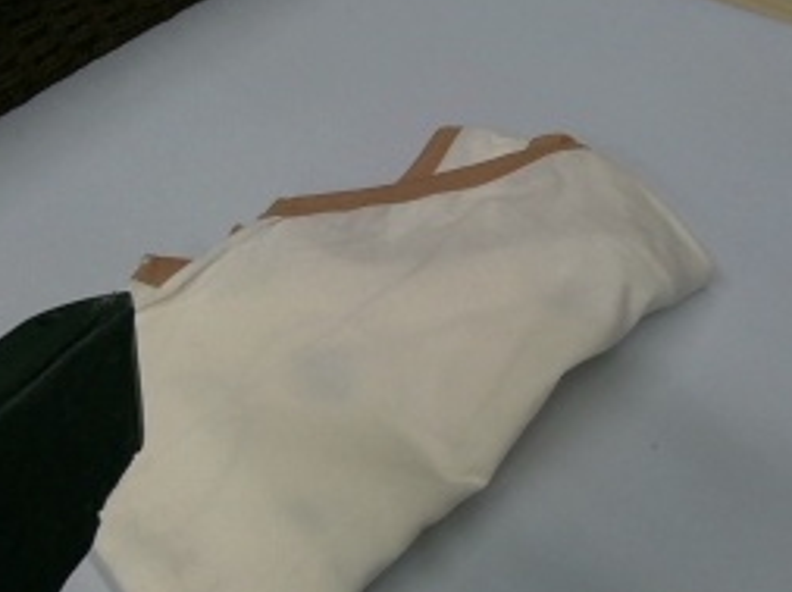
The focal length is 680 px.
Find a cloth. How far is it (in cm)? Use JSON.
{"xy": [361, 346], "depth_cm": 24.6}
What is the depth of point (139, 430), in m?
0.086
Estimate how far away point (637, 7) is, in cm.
37.2
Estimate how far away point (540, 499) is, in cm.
21.8
